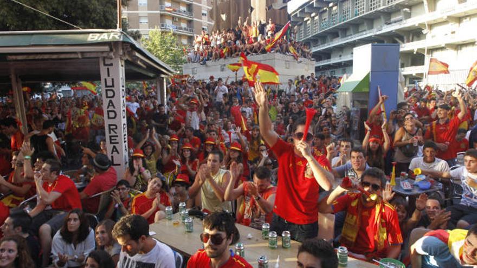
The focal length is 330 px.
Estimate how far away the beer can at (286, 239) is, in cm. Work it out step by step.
Edge pixels: (286, 230), (286, 248)
True size ≈ 17.8 cm
Size in the image = 248 - 230 = 18 px
Distance from the camera = focal length · true size / size in the image = 330 · 17.8 / 18 = 326.3 cm
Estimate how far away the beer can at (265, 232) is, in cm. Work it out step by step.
Edge pixels: (266, 223), (264, 239)
True size ≈ 17.2 cm
Size in the image = √((266 - 264)² + (239 - 223)²) = 16 px
Distance from the camera = focal length · true size / size in the image = 330 · 17.2 / 16 = 354.8 cm
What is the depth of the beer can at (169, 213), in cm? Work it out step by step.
Edge pixels: (168, 206), (169, 220)
True size ≈ 17.1 cm
Size in the image = √((169 - 168)² + (220 - 206)²) = 14 px
Distance from the camera = focal length · true size / size in the image = 330 · 17.1 / 14 = 403.1 cm
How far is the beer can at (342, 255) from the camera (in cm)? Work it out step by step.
Edge pixels: (342, 246), (343, 266)
True size ≈ 17.8 cm
Size in the image = √((343 - 342)² + (266 - 246)²) = 20 px
Distance from the camera = focal length · true size / size in the image = 330 · 17.8 / 20 = 293.7 cm
